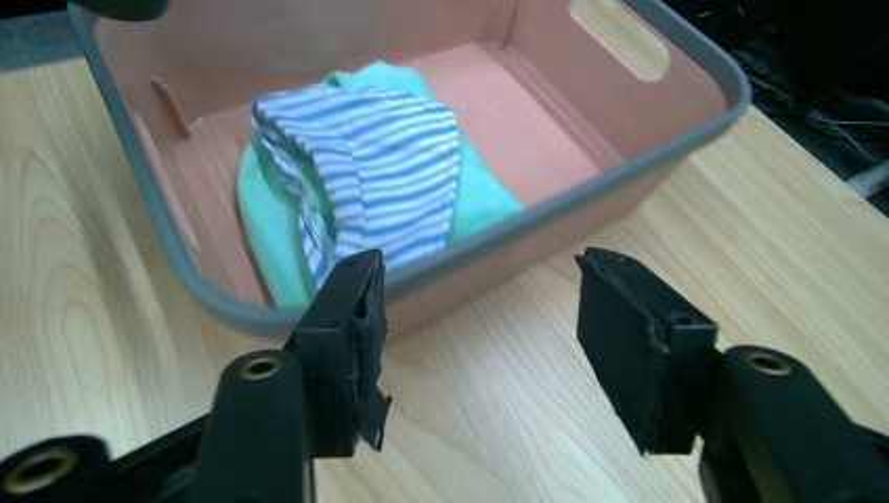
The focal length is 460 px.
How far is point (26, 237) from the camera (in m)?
0.221
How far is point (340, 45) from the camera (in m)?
0.288
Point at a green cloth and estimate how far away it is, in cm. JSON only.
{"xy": [485, 204], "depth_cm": 23.3}
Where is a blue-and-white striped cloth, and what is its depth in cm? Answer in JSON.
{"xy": [361, 145], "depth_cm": 23.9}
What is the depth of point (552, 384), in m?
0.224
